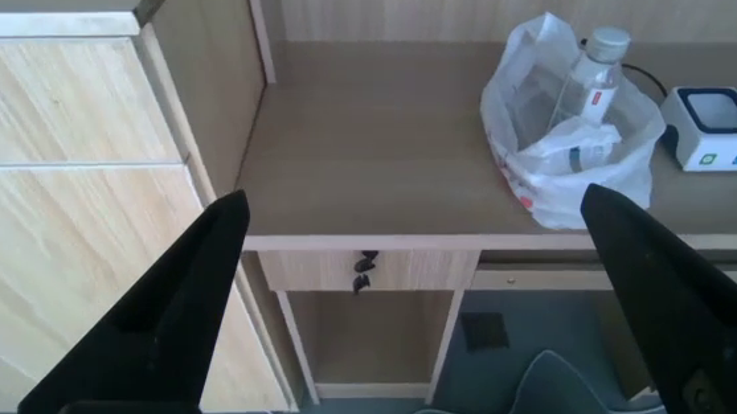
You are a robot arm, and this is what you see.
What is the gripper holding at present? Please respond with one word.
Nothing
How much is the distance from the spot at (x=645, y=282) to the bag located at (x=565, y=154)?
Around 37.9 cm.
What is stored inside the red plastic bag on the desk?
The bag is white; it holds a bottle.
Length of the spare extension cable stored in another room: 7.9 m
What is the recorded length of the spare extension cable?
The spare extension cable is recorded as 7.9 m long.
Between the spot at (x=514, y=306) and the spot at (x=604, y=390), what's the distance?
About 26.2 cm, straight-line.
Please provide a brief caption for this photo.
Gripper facing a desk with a small drawer
